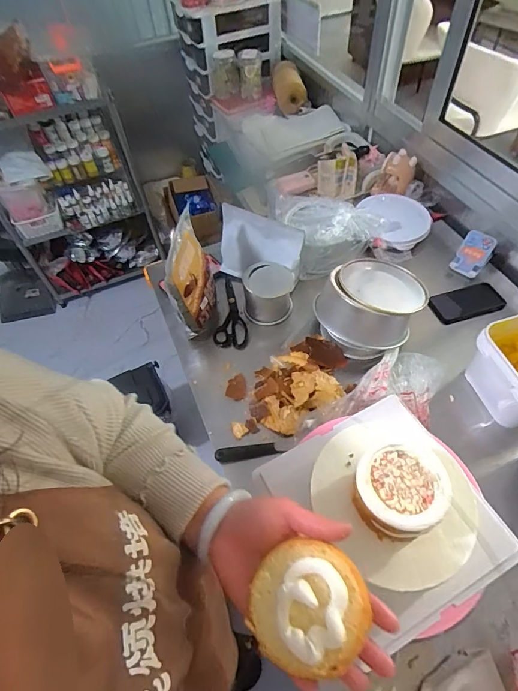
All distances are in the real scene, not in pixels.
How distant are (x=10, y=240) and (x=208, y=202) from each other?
94.9cm

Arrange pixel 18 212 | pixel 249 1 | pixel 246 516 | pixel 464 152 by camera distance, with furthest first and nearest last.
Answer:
pixel 18 212
pixel 249 1
pixel 464 152
pixel 246 516

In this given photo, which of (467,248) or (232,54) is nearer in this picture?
(467,248)

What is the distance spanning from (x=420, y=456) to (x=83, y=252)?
180.1cm

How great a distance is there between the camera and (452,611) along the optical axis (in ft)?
1.61

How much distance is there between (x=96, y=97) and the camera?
1497mm

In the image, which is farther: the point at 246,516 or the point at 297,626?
the point at 246,516

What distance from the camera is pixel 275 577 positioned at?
33.6 cm

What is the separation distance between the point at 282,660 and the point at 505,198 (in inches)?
41.04

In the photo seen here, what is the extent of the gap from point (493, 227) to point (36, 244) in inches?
71.65

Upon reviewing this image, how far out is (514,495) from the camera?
0.74 meters

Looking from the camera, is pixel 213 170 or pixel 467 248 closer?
pixel 467 248

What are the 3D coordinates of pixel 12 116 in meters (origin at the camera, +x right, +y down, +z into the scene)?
(-0.948, -0.884, 1.542)

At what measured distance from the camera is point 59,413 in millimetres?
330

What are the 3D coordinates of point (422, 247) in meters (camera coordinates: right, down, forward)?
(0.409, -0.245, 0.998)

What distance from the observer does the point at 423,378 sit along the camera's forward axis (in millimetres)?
791

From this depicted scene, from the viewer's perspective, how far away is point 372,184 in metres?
1.14

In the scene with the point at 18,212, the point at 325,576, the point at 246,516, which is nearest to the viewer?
the point at 325,576

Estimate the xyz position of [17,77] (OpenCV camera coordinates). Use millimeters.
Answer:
(-868, -963, 1436)

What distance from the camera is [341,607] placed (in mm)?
314

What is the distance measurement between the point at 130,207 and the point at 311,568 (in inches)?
67.59

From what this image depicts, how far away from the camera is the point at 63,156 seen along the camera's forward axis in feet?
5.52

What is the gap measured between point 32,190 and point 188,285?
4.225 ft
